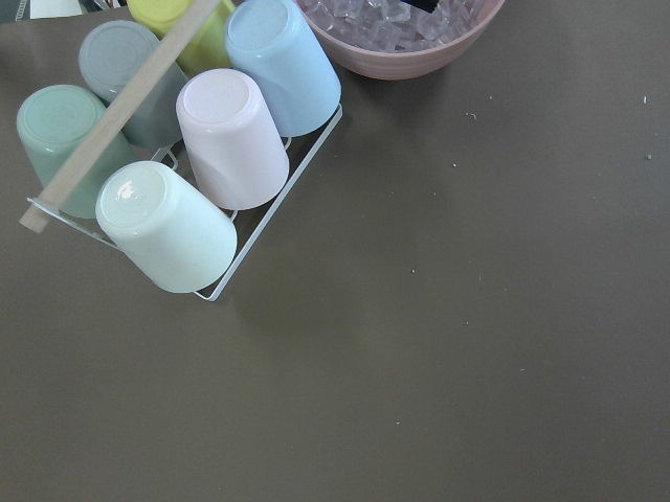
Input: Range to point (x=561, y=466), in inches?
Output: I'd estimate 16.1in.
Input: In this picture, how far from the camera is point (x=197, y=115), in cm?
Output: 32.2cm from the camera.
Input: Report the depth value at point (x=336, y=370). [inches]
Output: 17.3in or so.
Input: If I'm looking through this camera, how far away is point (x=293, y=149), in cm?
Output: Roughly 48.7cm from the viewpoint.
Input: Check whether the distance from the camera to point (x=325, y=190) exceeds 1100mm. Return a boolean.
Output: false
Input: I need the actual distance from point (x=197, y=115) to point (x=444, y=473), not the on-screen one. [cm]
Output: That's roughly 34.7cm.
